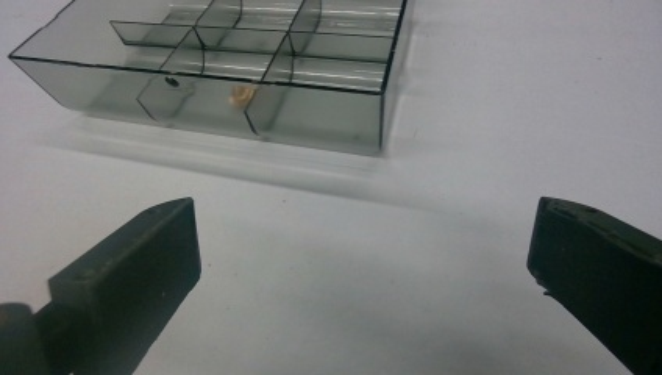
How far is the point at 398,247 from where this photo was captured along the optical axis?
137mm

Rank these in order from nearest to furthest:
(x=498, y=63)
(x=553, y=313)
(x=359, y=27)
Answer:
(x=553, y=313) → (x=498, y=63) → (x=359, y=27)

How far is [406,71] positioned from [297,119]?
8.3 cm

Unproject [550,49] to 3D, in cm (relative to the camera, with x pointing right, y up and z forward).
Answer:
(12.6, 7.9, 19.1)

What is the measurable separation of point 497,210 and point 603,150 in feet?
0.198

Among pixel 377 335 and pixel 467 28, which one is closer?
pixel 377 335

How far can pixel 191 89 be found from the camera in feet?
0.480

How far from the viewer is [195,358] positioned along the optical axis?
122mm

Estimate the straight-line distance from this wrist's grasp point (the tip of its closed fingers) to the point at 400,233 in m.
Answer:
0.036

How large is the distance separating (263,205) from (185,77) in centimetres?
6.3

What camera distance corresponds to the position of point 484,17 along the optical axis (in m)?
0.213

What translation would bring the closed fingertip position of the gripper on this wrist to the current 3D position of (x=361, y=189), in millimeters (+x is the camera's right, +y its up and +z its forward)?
(5, 8, 41)

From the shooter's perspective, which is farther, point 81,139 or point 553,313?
point 81,139

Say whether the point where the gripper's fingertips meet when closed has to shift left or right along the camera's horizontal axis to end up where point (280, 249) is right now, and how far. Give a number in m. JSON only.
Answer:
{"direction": "left", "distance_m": 0.030}

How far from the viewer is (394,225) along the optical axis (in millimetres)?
142

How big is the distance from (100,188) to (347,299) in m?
0.136

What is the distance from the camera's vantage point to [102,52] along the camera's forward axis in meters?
0.204

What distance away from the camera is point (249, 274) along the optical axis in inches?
5.39

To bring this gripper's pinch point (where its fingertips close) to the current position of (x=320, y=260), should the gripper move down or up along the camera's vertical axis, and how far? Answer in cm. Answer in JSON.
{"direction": "down", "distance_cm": 2.1}

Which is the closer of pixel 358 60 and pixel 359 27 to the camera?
pixel 358 60

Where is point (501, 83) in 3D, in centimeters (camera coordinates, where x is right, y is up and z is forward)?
(9.2, 5.6, 18.1)

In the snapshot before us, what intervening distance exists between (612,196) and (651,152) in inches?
1.29

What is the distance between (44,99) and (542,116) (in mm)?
292

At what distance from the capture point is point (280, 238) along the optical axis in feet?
0.474

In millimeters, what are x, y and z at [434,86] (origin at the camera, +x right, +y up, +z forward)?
(57, 55, 184)

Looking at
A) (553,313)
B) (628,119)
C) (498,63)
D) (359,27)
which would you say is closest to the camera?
(553,313)

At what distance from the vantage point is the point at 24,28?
0.266m
